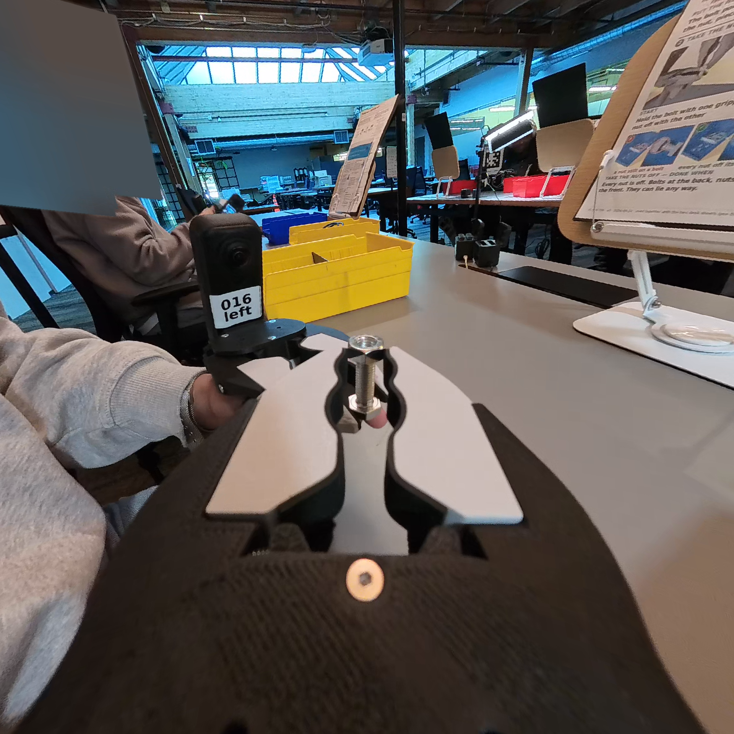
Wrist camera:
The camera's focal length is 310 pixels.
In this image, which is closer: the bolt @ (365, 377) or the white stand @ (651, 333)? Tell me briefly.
The bolt.
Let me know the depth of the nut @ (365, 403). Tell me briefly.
16.0cm, roughly.
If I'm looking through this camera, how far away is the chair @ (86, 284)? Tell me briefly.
I'd say 89.7cm.
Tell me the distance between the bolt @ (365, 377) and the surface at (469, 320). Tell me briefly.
About 40.4cm.
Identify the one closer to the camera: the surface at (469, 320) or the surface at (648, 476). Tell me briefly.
The surface at (648, 476) is in front.
